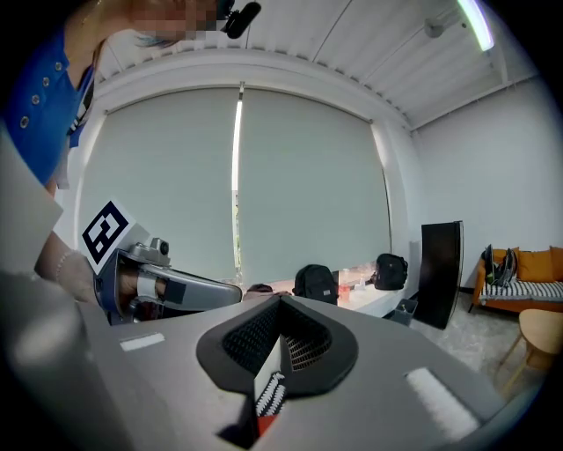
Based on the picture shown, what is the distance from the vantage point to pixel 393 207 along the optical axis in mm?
1361

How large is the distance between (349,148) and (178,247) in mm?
1874

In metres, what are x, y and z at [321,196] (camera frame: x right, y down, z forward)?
(0.348, -0.277, 1.122)

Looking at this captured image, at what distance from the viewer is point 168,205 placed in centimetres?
78.7

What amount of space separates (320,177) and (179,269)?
53.49 inches

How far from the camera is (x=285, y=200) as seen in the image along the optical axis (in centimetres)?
102.8

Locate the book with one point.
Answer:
(269,398)

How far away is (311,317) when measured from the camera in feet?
0.23

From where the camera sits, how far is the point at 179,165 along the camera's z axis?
0.81m

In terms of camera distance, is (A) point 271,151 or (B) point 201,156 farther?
(A) point 271,151

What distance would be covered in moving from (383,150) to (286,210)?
1.65 metres

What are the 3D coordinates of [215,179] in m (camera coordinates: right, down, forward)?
(-0.485, -0.363, 0.890)

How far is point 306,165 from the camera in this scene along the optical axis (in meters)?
1.09

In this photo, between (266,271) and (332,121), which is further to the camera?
(332,121)

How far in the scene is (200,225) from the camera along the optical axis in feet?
2.79

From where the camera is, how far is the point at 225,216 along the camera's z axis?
903mm

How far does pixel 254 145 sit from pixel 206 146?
1.276 feet
